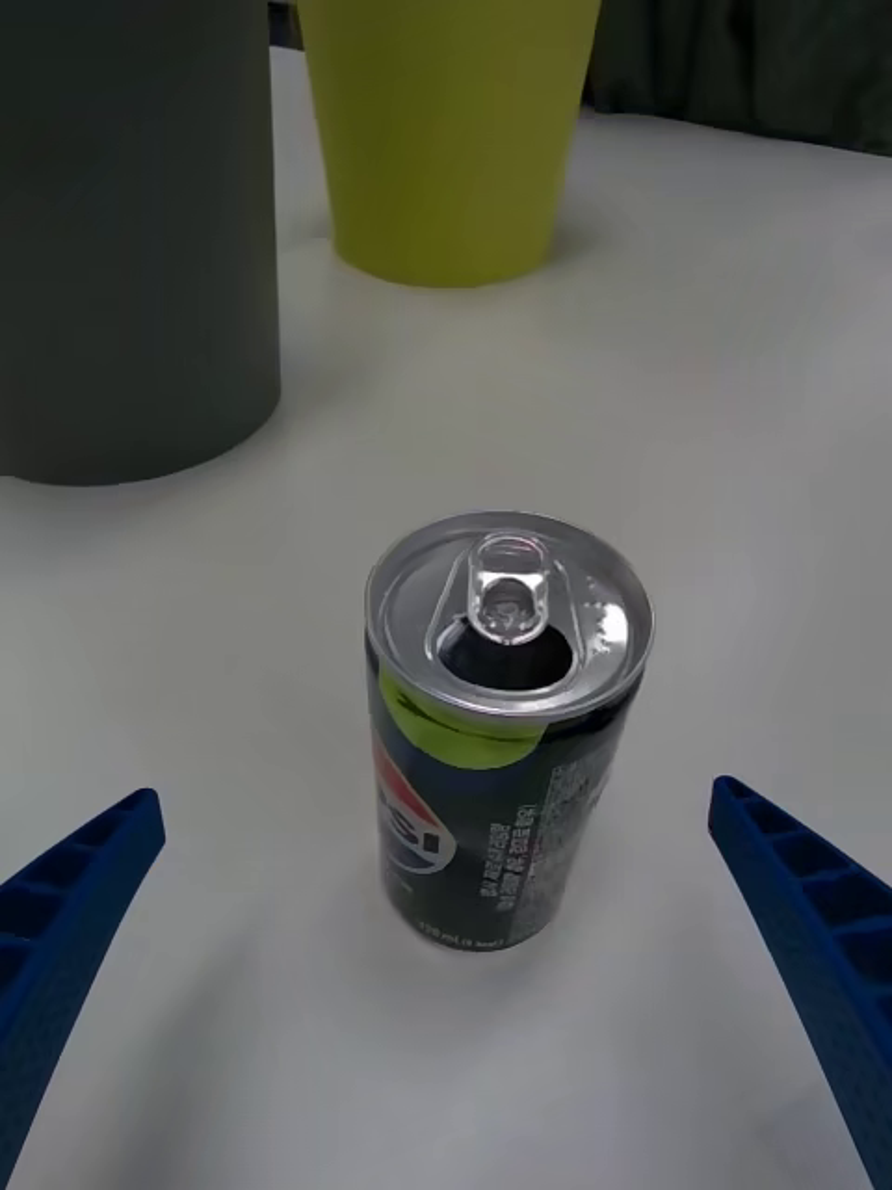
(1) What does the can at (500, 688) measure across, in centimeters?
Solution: 4.7 cm
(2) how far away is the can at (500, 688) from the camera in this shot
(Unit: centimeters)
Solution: 12.7 cm
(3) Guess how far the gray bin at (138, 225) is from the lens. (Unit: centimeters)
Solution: 25.9 cm
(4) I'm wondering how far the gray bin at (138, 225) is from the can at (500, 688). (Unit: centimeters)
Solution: 23.2 cm
